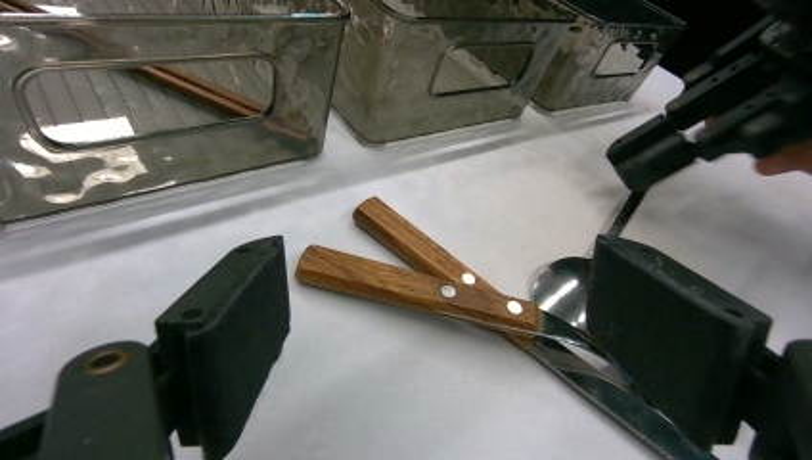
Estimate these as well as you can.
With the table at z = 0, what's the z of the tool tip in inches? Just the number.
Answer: 2.4
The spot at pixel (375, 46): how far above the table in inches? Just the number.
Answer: 2.3
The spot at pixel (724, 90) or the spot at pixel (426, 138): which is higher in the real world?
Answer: spot at pixel (724, 90)
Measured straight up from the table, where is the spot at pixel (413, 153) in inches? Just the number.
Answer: 0.0
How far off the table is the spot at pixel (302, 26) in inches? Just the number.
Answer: 2.8
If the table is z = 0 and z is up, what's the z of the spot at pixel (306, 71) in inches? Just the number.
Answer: 2.1
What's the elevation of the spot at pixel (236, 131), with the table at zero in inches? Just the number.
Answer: 1.1
